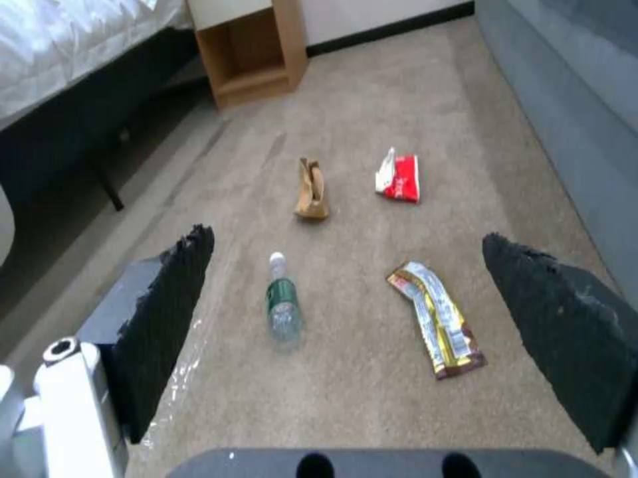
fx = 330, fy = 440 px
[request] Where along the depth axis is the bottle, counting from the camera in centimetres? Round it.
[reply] Approximately 56 centimetres
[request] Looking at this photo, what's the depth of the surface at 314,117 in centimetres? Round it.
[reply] Approximately 122 centimetres
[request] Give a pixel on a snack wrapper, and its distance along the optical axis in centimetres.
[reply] 436,319, 51 centimetres
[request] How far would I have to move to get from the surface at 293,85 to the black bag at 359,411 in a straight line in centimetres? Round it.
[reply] No black bag in view
